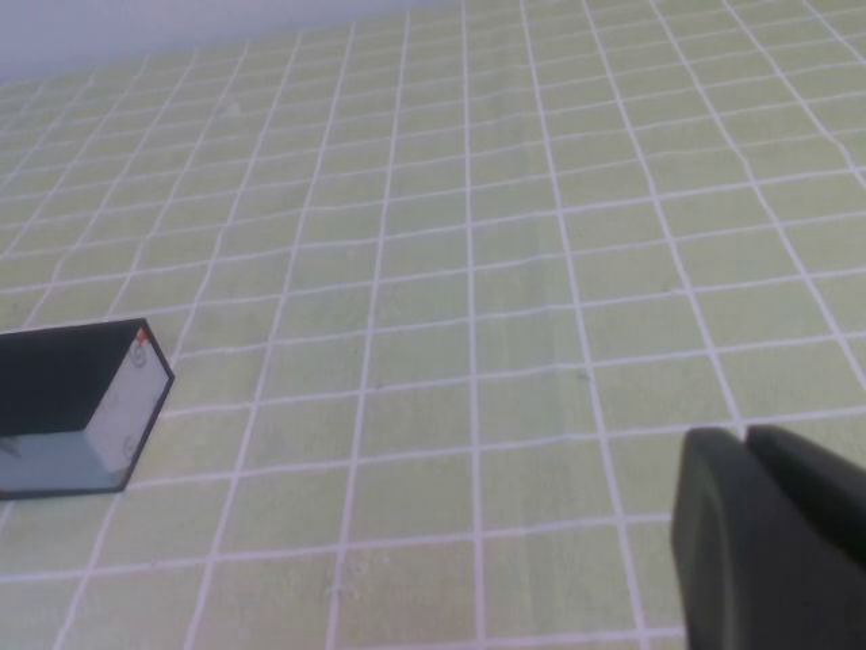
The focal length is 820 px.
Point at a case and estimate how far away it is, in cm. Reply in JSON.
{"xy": [81, 408], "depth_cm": 32.1}
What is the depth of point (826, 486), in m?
0.097
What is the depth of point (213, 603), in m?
0.286
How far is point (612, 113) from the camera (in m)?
0.492
